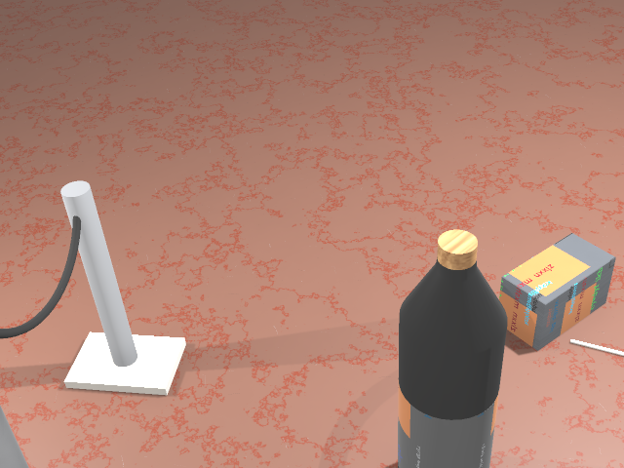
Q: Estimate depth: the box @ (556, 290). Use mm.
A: 892mm
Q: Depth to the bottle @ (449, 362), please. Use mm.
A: 614mm
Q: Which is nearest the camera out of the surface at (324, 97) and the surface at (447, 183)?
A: The surface at (447, 183)
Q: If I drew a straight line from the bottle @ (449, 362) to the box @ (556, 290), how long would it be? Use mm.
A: 328mm
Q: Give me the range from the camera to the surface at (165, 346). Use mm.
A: 943mm
